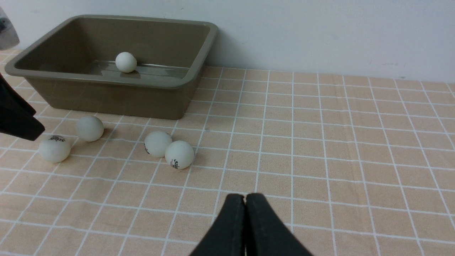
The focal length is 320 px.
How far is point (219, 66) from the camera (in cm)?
67.2
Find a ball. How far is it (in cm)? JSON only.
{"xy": [179, 151], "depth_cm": 44.0}
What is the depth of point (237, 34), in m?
0.624
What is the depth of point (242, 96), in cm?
59.2
